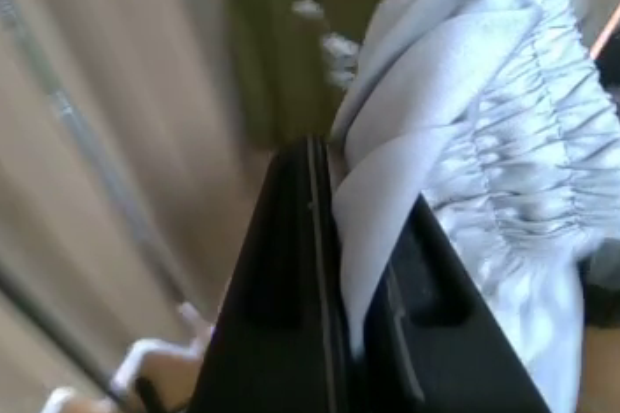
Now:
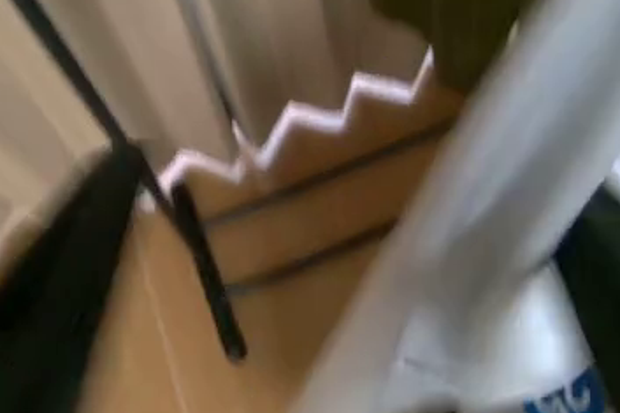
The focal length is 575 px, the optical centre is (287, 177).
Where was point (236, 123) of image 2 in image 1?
[188, 304]
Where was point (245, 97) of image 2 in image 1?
[190, 275]
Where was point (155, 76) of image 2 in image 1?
[103, 280]
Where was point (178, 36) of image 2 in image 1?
[122, 243]
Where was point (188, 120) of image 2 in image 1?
[140, 313]
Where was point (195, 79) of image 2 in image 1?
[143, 277]
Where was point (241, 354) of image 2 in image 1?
out of view
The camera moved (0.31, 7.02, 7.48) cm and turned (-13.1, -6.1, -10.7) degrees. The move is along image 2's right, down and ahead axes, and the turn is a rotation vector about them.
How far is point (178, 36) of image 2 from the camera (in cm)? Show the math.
Same point in image 1: (122, 243)
Lens distortion: small
Without the rotation = (122, 243) rotated by (13.1, 6.1, 10.7) degrees = (189, 86)
Parallax in y = 86 - 36 = 50 px
Pixels from centre = 86 - 177 = -91 px
Depth = (focal length * move down - pixels from centre * move ahead) / parallax = (575 * 7.02 - (-91) * 7.48) / 50 = (4036.5 - (-680.68)) / 50 = 4717.18 / 50 = 94.3 cm
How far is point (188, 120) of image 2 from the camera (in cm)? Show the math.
Same point in image 1: (140, 313)
Lens distortion: small
Without the rotation = (140, 313) rotated by (13.1, 6.1, 10.7) degrees = (197, 156)
Parallax in y = 156 - 120 = 36 px
Pixels from centre = 156 - 177 = -21 px
Depth = (focal length * move down - pixels from centre * move ahead) / parallax = (575 * 7.02 - (-21) * 7.48) / 36 = (4036.5 - (-157.08)) / 36 = 4193.58 / 36 = 116.5 cm
